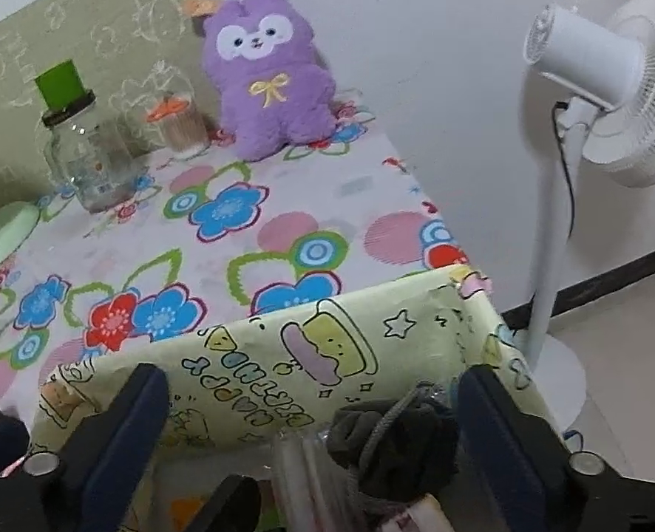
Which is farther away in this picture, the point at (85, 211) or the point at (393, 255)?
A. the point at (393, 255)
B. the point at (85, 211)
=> B. the point at (85, 211)
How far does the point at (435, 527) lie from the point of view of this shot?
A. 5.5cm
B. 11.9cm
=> B. 11.9cm
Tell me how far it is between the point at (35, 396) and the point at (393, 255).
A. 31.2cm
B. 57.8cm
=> A. 31.2cm
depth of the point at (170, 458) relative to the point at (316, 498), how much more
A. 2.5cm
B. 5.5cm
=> B. 5.5cm
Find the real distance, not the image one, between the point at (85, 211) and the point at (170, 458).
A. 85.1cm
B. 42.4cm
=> B. 42.4cm
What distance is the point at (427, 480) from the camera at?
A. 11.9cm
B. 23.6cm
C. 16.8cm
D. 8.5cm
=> C. 16.8cm
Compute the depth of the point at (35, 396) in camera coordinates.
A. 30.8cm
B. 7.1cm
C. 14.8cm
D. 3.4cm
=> A. 30.8cm
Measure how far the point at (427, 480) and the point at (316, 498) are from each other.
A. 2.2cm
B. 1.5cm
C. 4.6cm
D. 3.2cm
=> C. 4.6cm
